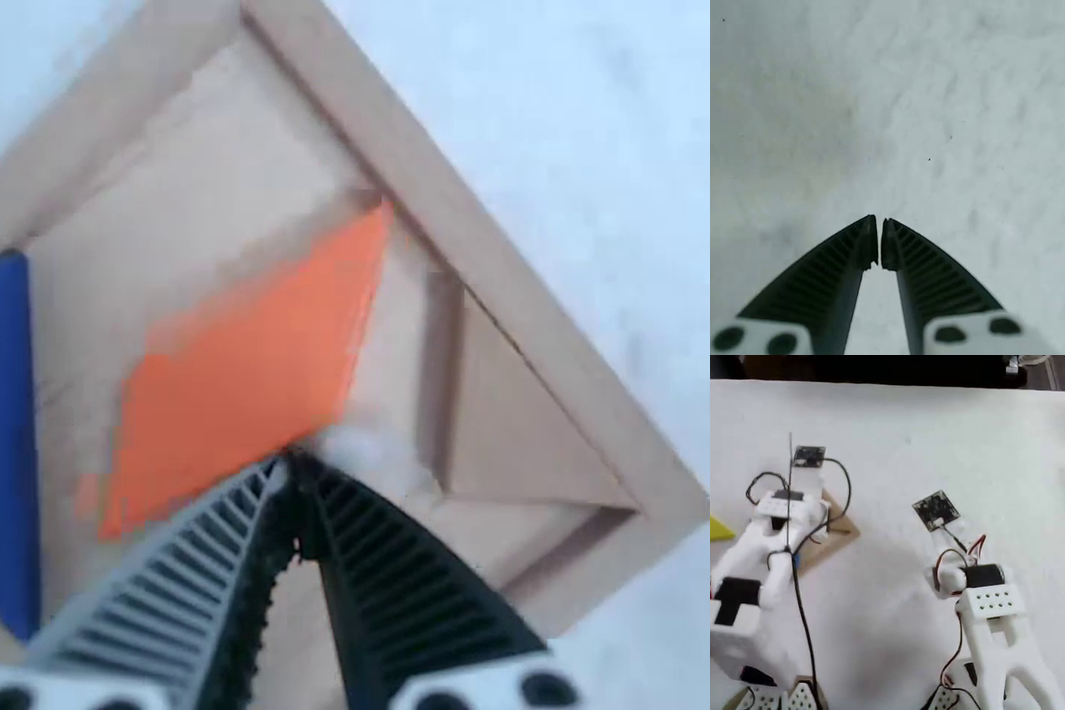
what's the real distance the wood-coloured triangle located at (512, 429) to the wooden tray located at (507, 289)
1.0 inches
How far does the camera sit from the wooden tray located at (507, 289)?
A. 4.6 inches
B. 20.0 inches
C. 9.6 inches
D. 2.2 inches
A. 4.6 inches
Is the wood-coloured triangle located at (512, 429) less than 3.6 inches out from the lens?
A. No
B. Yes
A. No
